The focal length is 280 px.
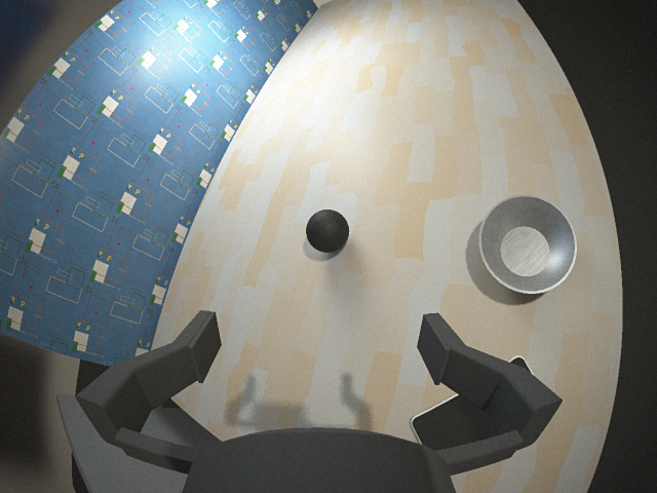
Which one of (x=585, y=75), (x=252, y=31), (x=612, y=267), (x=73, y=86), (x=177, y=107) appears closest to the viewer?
(x=612, y=267)

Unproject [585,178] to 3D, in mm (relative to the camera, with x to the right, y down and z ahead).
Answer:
(380, -101, 281)

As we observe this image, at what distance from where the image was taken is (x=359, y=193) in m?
0.471

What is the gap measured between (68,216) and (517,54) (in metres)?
1.075

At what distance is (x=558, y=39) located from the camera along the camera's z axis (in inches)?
46.87

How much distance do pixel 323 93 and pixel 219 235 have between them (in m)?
0.451

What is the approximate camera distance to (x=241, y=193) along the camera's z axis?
646 millimetres

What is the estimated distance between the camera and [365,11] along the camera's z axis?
0.831 metres

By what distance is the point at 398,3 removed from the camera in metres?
0.755

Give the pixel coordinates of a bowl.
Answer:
(528, 243)

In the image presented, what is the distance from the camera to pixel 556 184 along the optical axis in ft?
1.000

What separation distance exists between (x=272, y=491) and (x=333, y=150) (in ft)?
1.868

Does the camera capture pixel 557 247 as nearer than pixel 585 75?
Yes

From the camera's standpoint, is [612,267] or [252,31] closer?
[612,267]

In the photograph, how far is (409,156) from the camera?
1.483 feet

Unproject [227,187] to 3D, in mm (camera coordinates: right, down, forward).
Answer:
(-266, -155, 694)

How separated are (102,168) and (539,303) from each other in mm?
876

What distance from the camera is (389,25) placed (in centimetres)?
69.6

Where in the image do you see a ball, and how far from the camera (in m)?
(327,231), 0.395 m
